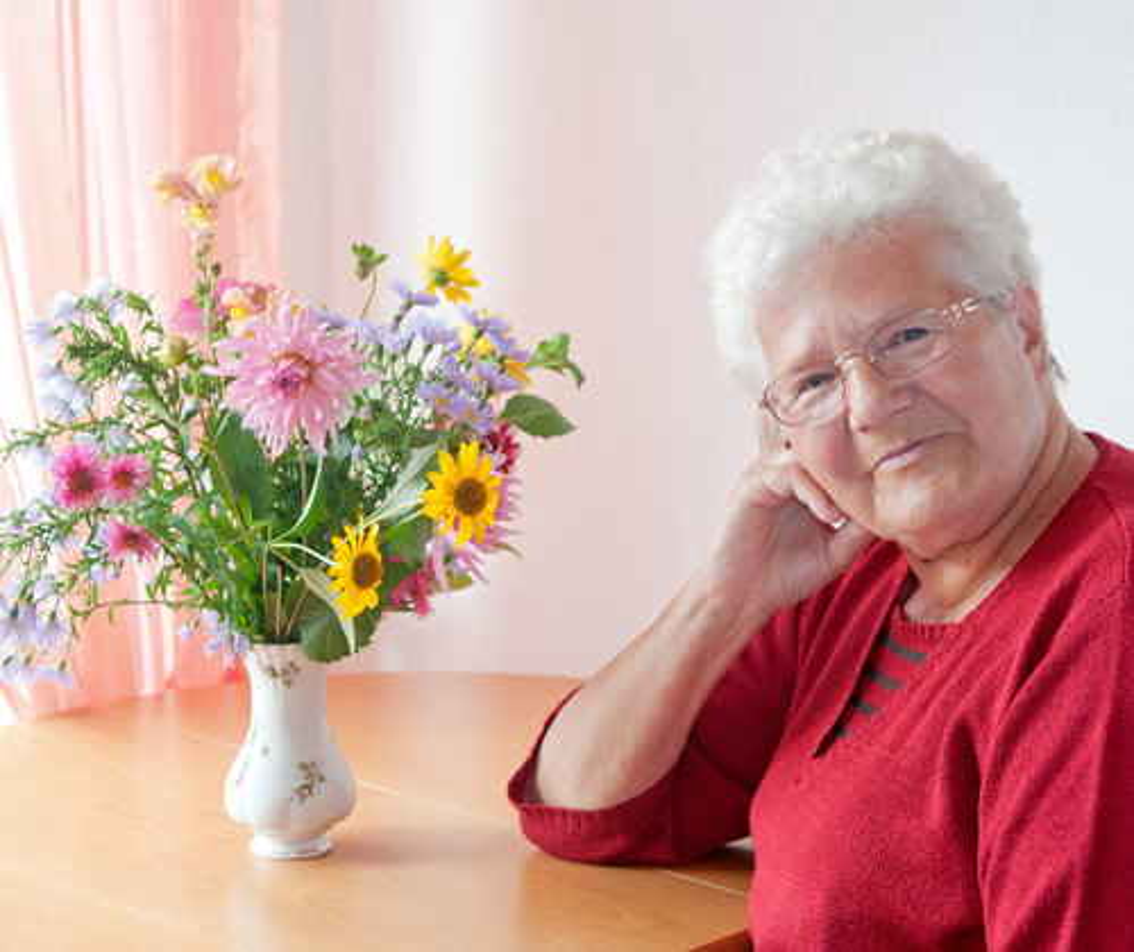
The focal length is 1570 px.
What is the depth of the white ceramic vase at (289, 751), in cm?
143.9
